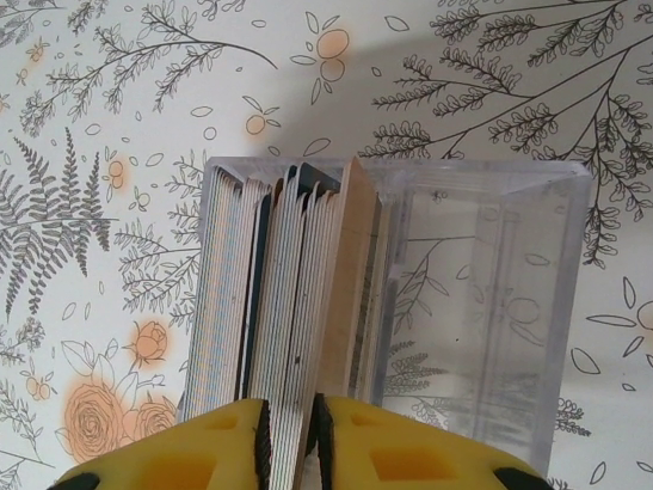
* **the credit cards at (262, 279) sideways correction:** Left by 0.7 centimetres
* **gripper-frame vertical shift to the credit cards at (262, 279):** Up by 1.7 centimetres
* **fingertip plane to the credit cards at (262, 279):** 2.7 centimetres
